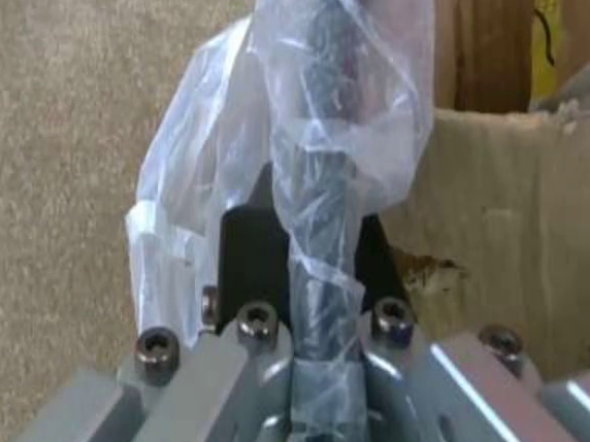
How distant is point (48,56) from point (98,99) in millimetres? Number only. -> 50
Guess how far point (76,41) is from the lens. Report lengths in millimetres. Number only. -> 395
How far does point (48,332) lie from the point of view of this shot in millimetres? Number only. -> 333
